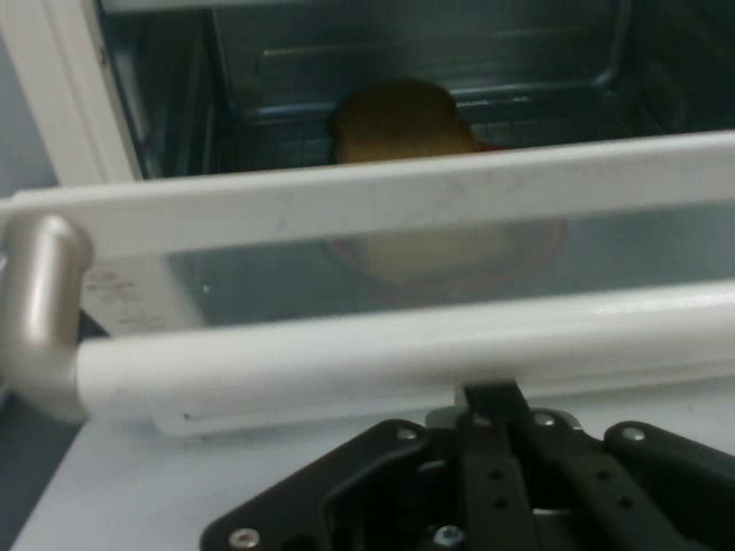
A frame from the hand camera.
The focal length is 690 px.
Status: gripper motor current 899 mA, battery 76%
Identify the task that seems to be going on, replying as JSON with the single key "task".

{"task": "opening or closing the oven door"}

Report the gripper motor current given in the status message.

899 mA

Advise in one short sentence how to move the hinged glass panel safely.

Move it slowly by its white bar handle, without pressing on the glass.

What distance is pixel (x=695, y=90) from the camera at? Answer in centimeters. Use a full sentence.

The estimated depth of pixel (x=695, y=90) from the camera is 53.7 cm.

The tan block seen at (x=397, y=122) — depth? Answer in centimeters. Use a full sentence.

Along the camera's viewing axis, the tan block seen at (x=397, y=122) is 45.5 cm out.

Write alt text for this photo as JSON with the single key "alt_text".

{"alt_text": "A black gripper at the white handle of a partly open oven door, with a tan item inside"}

